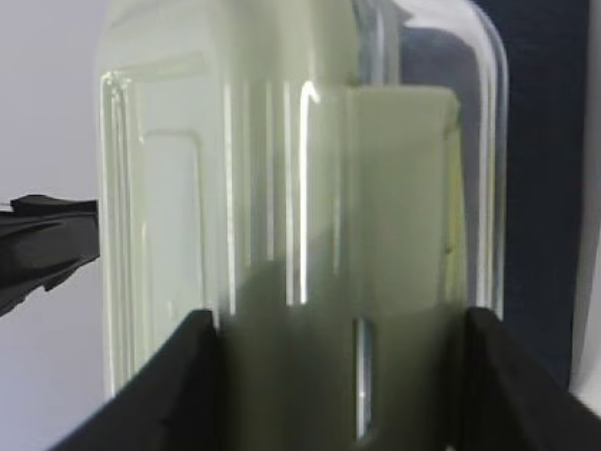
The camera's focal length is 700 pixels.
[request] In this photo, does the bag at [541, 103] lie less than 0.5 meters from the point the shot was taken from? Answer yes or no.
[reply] yes
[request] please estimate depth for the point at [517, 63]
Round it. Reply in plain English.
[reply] From where the picture was taken, the point at [517, 63] is about 0.32 meters away.
